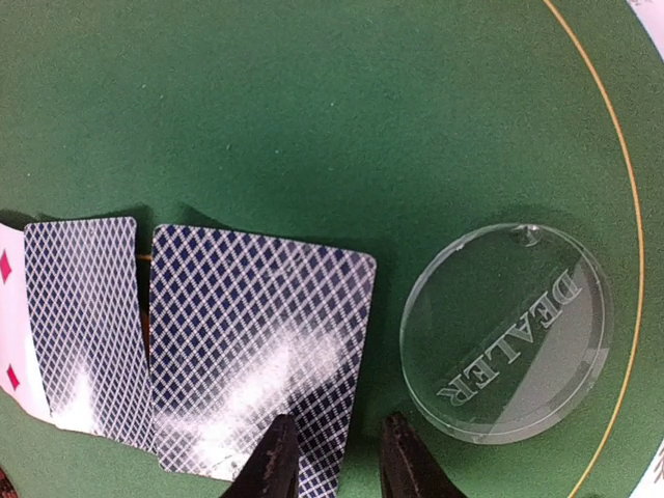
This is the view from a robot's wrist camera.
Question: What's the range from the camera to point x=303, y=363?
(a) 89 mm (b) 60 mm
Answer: a

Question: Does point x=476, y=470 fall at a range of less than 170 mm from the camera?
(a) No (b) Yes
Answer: b

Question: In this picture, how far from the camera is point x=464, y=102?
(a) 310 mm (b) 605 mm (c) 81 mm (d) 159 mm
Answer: c

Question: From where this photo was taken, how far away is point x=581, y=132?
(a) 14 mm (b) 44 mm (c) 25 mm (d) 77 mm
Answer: d

